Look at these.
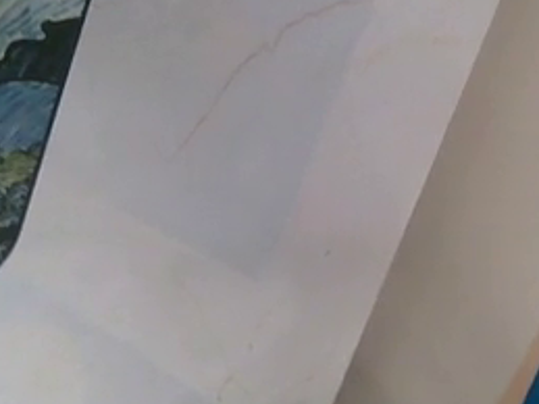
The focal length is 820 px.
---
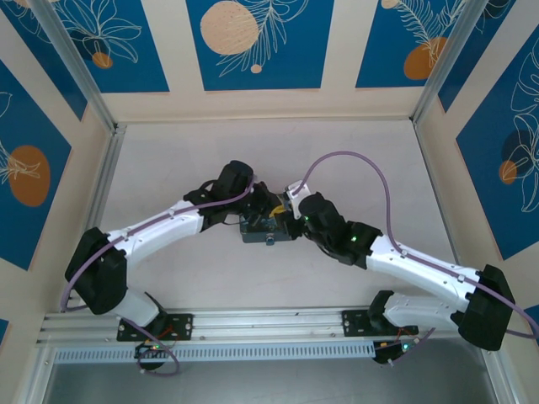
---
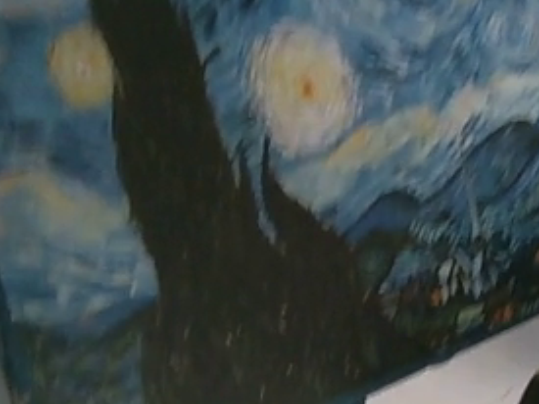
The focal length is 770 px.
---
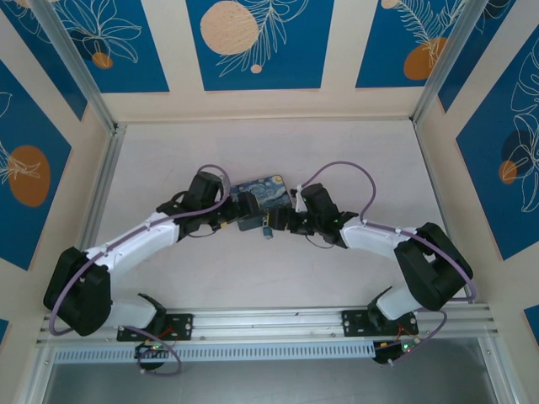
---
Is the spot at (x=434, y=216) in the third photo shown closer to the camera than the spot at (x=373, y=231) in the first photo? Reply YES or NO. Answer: YES.
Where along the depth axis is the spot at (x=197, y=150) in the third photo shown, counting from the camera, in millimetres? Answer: About 130 millimetres.
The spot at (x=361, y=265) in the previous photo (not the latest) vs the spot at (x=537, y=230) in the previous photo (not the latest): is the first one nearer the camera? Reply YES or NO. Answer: YES.
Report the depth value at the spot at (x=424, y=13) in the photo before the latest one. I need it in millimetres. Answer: About 158 millimetres.
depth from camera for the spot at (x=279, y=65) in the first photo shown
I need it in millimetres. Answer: About 390 millimetres.
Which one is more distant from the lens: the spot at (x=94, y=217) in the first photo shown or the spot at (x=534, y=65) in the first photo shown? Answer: The spot at (x=534, y=65) in the first photo shown.
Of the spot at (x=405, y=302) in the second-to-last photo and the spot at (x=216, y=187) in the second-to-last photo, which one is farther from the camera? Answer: The spot at (x=405, y=302) in the second-to-last photo.
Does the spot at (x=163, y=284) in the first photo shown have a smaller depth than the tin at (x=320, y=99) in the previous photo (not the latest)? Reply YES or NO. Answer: NO.
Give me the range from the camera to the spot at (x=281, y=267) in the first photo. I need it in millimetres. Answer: About 480 millimetres.
